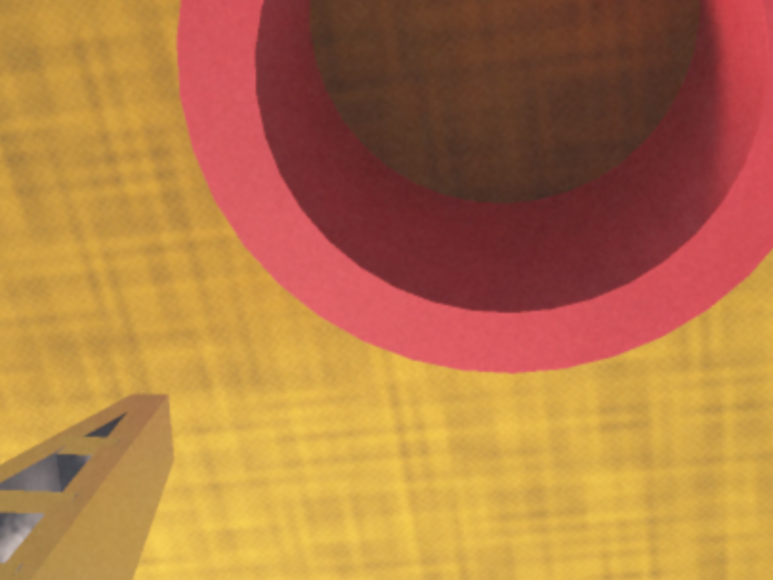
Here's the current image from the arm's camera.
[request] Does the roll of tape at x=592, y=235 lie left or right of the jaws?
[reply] Right, as far as I can tell.
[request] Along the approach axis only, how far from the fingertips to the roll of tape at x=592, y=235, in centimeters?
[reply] Still 8.1 cm.
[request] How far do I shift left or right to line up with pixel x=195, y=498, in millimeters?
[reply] My estimate is 72 mm to the left.
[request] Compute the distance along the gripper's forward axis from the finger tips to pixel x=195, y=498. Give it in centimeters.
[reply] 11.0 cm more.
